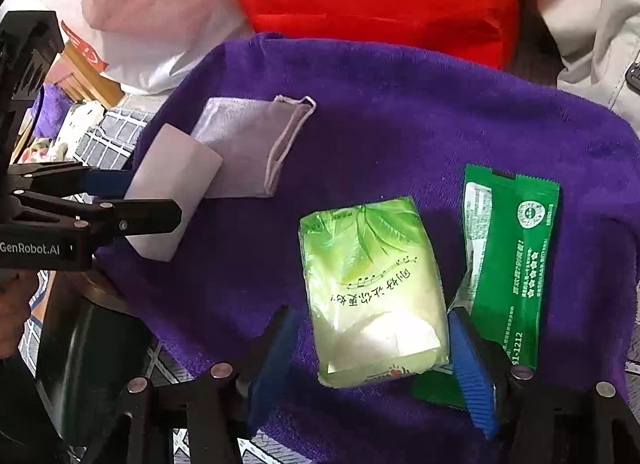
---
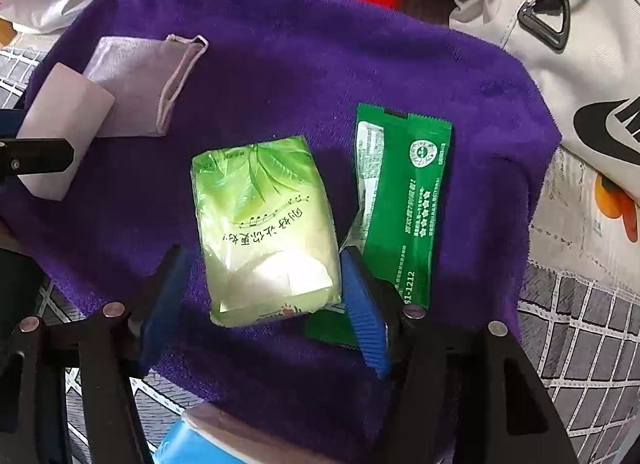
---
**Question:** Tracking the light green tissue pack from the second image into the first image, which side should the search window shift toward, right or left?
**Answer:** right

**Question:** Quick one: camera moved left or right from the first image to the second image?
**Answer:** right

